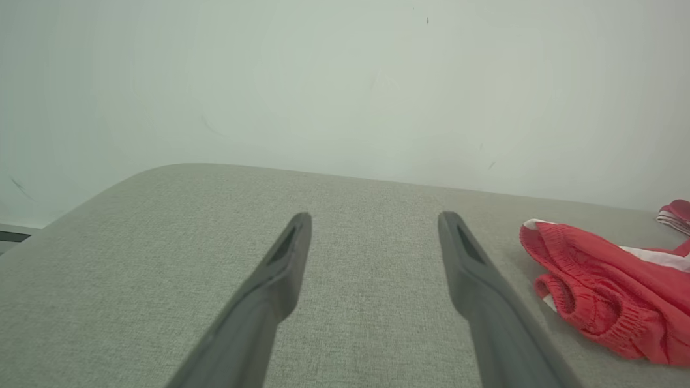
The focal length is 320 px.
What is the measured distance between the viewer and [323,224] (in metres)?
0.357

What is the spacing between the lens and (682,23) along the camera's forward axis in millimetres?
526

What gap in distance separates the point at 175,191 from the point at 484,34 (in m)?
0.577

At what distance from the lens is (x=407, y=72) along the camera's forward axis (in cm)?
60.8

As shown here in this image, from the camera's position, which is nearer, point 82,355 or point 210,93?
point 82,355

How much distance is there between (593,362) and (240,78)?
2.190 feet

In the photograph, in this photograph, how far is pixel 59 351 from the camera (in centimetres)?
21.3

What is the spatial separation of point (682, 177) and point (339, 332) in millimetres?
888

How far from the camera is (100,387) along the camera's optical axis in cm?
19.3

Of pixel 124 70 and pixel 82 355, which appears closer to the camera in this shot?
pixel 82 355

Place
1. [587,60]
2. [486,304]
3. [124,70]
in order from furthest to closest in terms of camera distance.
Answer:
[124,70] > [587,60] > [486,304]

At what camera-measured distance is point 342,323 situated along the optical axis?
0.792 feet

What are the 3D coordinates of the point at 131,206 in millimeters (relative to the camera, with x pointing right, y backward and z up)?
(-251, -387, -15)

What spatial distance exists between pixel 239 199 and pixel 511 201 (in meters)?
0.397

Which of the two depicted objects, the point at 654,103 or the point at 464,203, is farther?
the point at 654,103

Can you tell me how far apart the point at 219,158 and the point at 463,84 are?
0.518m

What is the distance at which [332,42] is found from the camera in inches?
23.52

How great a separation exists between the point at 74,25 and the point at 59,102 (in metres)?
0.158

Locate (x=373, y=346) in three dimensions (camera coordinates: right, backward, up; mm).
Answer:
(21, -226, -113)

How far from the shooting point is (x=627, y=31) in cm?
54.5

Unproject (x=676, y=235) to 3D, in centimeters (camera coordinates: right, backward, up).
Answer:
(49.7, -41.5, -6.0)

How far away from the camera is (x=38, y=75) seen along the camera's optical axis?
64.2 cm

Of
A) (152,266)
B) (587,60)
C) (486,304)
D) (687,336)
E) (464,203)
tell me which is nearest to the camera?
(486,304)
